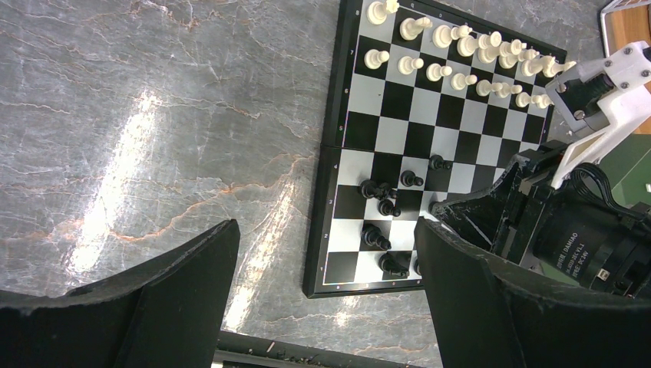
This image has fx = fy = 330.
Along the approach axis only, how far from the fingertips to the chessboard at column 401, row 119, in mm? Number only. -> 162
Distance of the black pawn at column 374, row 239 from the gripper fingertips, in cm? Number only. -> 17.5
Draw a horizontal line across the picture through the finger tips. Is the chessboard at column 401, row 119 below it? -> No
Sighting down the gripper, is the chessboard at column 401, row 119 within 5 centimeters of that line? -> No
